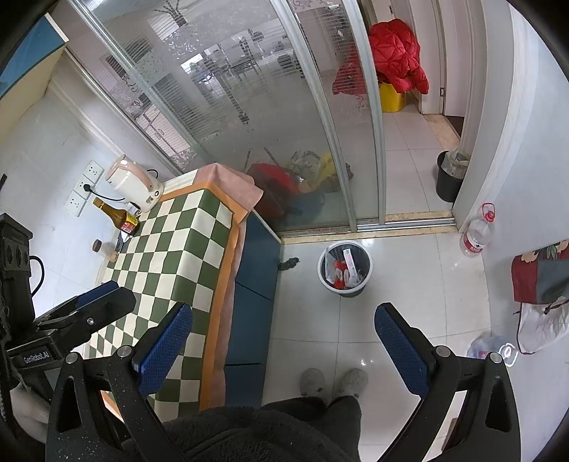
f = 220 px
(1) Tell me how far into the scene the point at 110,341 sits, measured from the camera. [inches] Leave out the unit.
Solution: 23.0
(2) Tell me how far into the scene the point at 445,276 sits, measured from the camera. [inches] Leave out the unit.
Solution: 38.1
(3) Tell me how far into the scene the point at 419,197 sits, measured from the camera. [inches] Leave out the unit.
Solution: 48.3
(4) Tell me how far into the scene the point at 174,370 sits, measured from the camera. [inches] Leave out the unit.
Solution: 19.2
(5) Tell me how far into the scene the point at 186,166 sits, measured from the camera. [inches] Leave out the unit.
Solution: 37.9
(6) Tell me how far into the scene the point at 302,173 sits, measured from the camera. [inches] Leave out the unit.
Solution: 37.2
